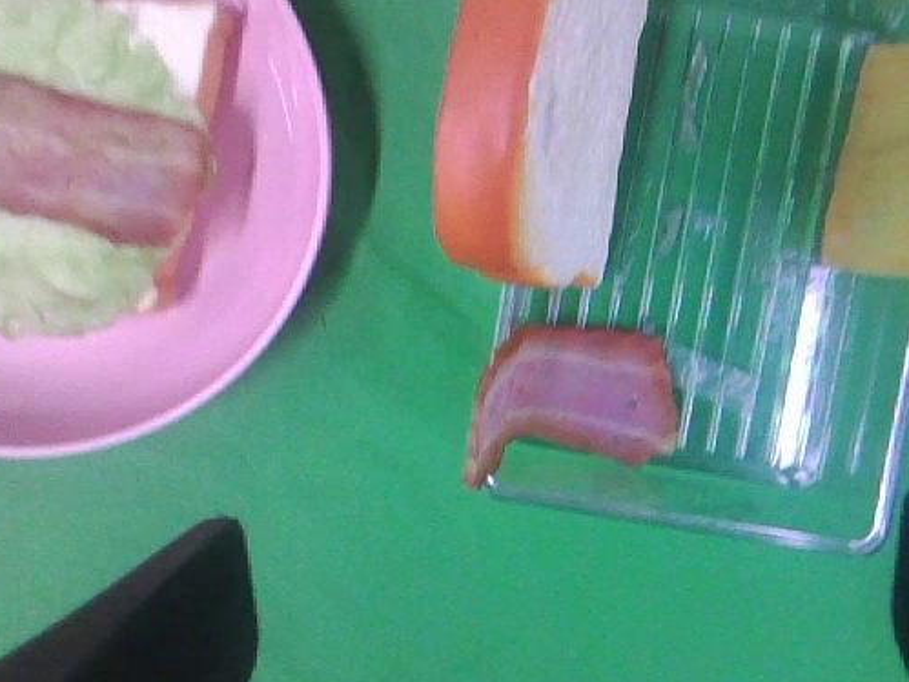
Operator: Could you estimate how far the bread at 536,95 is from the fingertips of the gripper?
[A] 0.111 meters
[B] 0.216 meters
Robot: A
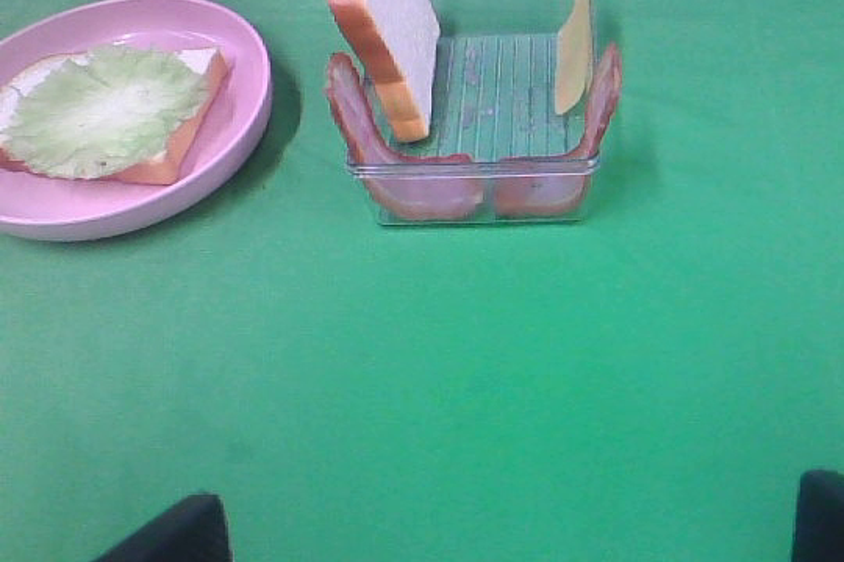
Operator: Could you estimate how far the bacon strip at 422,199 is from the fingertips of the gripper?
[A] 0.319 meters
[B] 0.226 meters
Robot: A
